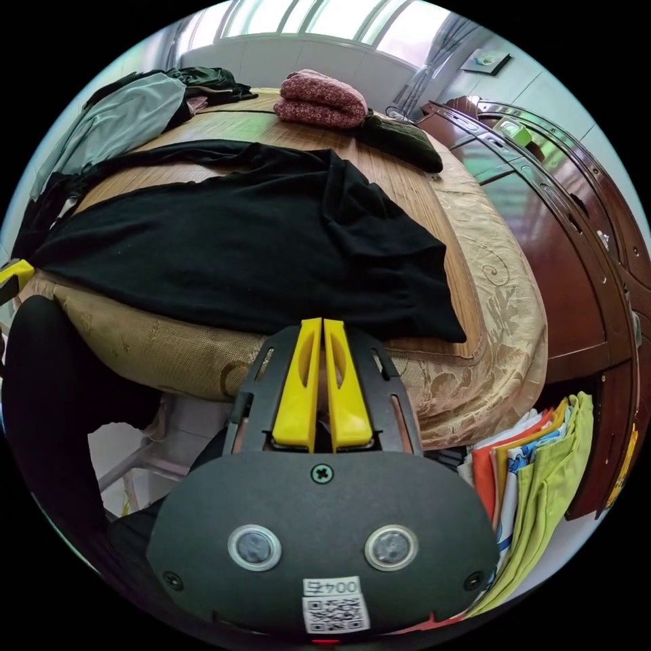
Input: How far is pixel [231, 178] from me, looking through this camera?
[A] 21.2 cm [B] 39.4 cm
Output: A
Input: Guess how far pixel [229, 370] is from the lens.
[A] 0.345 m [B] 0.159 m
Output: B
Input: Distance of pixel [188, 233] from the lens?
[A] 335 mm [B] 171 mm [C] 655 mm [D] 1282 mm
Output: B
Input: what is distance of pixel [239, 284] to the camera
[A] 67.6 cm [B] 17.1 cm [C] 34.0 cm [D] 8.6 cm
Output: B
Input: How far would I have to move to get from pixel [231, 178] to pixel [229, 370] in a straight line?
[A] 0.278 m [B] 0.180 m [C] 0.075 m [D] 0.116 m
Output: A
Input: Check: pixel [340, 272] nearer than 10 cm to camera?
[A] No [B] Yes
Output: A
